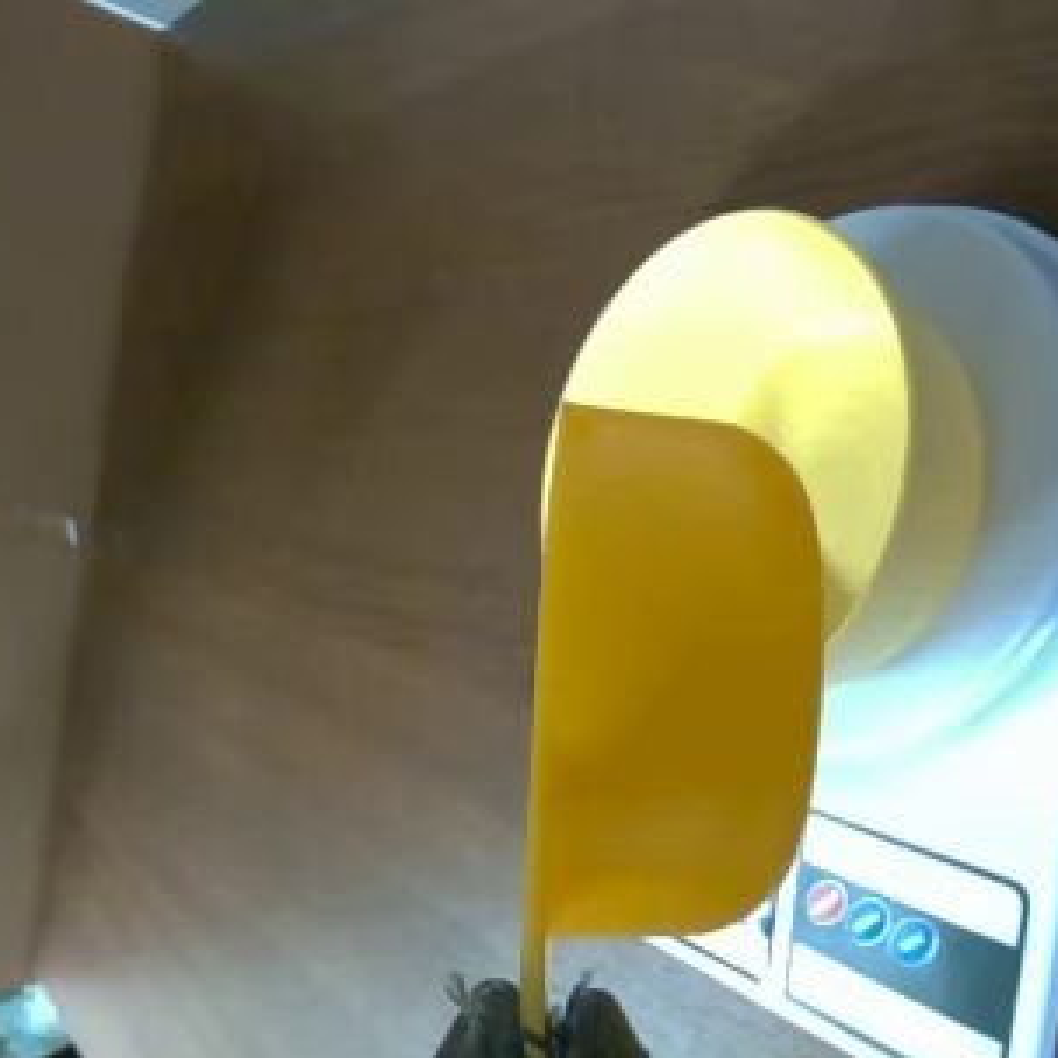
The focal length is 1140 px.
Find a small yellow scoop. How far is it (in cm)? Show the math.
Position in the image: (682, 623)
Edge pixels: (534, 716), (813, 731)
Span in the image = √((813 − 534)² + (731 − 716)²) = 279 px
Real span ≈ 2.6 cm
Distance = focal length × real span / span in the image = 1140 × 2.6 / 279 = 10.6 cm
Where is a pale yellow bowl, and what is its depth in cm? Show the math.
Position in the image: (759, 336)
Edge pixels: (650, 259), (956, 585)
Span in the image = √((956 − 650)² + (585 − 259)²) = 447 px
Real span ≈ 11.0 cm
Distance = focal length × real span / span in the image = 1140 × 11.0 / 447 = 28.1 cm
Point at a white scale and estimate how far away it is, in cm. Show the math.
Position in the image: (906, 948)
Edge pixels: (843, 1051), (1046, 234)
Span in the image = √((1046 − 843)² + (1051 − 234)²) = 842 px
Real span ≈ 21.3 cm
Distance = focal length × real span / span in the image = 1140 × 21.3 / 842 = 28.8 cm
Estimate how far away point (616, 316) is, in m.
0.296
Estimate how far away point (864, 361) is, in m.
0.284
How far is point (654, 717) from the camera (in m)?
0.101
